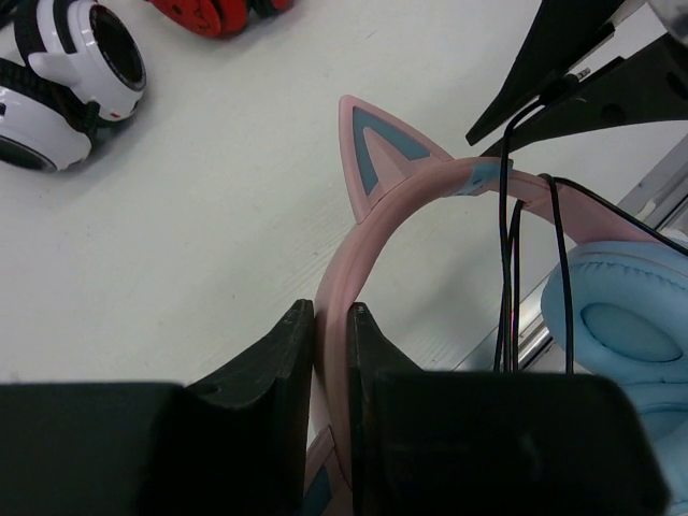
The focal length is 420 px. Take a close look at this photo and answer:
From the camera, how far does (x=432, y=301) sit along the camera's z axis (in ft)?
1.115

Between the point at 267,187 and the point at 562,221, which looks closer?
the point at 562,221

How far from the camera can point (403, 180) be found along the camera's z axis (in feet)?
0.531

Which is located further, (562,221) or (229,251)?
(229,251)

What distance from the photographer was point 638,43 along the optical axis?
0.396 meters

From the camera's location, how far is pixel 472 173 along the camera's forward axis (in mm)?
172

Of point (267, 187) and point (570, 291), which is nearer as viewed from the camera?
point (570, 291)

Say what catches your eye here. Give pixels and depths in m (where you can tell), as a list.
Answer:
- thin black cable (504, 270)
- light blue cups (624, 324): 0.192 m

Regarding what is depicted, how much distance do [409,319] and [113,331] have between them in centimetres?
23.7

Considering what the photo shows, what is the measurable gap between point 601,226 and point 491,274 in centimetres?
15.5

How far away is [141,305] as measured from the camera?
338mm

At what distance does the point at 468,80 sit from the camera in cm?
38.7

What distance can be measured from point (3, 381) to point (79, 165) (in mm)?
186

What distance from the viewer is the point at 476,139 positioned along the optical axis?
0.192m

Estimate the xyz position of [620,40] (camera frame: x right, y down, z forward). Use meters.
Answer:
(0.262, -0.213, 0.397)

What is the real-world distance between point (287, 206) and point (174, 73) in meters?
0.171

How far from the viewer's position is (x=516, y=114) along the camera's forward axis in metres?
0.169

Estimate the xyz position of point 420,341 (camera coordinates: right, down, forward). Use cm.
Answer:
(5.8, 6.2, 33.3)
